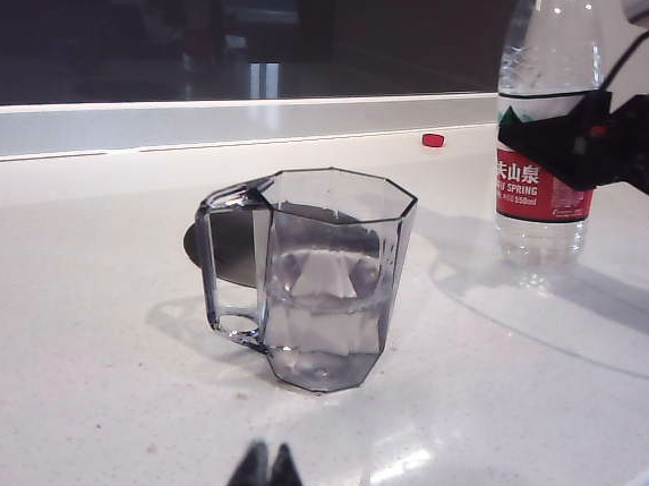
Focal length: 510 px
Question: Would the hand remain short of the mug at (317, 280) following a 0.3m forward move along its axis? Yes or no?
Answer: no

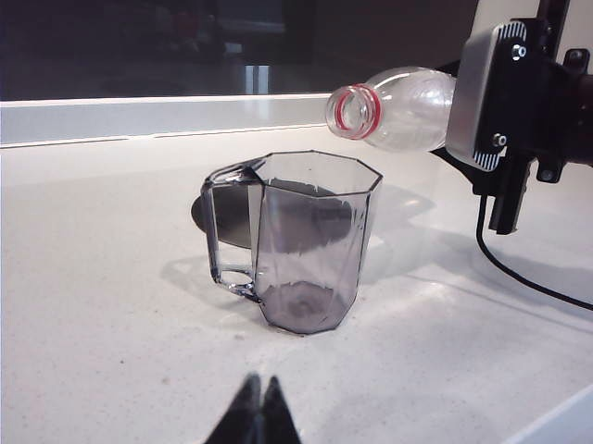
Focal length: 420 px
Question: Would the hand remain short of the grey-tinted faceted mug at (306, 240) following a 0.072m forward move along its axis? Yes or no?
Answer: yes

